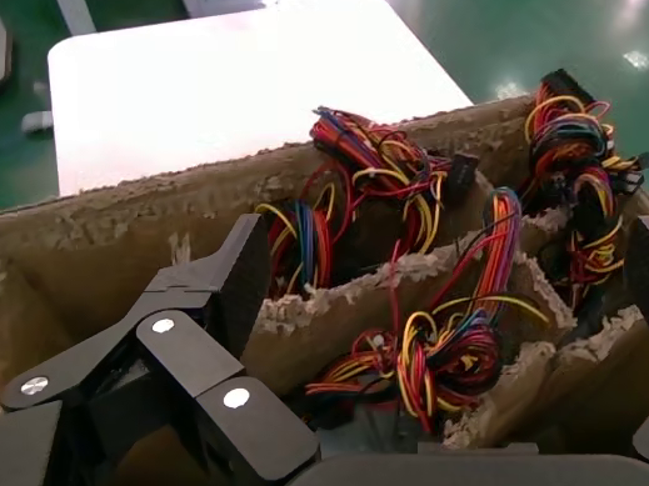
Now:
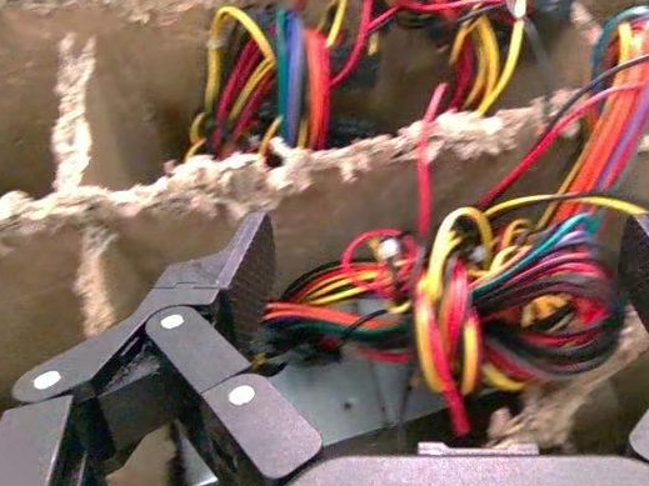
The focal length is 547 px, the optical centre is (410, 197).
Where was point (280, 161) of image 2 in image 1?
[310, 297]
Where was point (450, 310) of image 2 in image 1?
[415, 370]
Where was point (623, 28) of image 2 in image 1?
[494, 199]
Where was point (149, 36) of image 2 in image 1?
[214, 225]
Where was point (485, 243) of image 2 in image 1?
[434, 330]
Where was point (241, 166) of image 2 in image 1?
[290, 302]
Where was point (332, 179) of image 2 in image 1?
[341, 304]
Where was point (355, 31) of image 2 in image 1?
[343, 209]
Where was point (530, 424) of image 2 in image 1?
[465, 425]
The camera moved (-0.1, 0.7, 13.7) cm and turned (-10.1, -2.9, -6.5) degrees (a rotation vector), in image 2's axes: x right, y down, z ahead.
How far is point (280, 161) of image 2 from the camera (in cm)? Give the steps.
Same point in image 1: (310, 297)
Lens distortion: small
Corrected for the turn = (310, 297) rotated by (10.1, 2.9, 6.5) degrees = (335, 189)
Disparity in x = 335 - 280 = 55 px
Pixels from centre = 335 - 410 = -75 px
Depth = (focal length * move right - pixels from centre * move ahead) / disparity = (547 * (-0.1) - (-75) * 13.7) / 55 = (-54.7 - (-1027.5)) / 55 = 972.8 / 55 = 17.7 cm
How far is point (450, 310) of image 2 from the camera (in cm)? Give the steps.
Same point in image 1: (415, 370)
Lens distortion: small
Corrected for the turn = (415, 370) rotated by (10.1, 2.9, 6.5) degrees = (428, 270)
Disparity in y = 270 - 310 = -40 px
Pixels from centre = 270 - 197 = 73 px
Depth = (focal length * move down - pixels from centre * move ahead) / disparity = (547 * 0.7 - 73 * 13.7) / (-40) = (382.9 - 1000.1) / (-40) = -617.2 / (-40) = 15.4 cm
